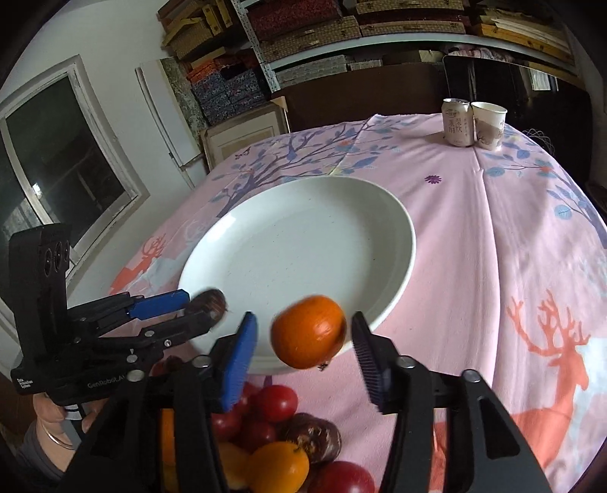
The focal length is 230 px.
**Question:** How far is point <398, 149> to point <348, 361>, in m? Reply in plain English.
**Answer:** I get 0.390 m.

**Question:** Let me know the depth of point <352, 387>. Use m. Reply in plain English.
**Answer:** Approximately 0.150 m.

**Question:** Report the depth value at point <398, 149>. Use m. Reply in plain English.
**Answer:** Approximately 0.385 m.

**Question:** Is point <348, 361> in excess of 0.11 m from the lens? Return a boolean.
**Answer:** True

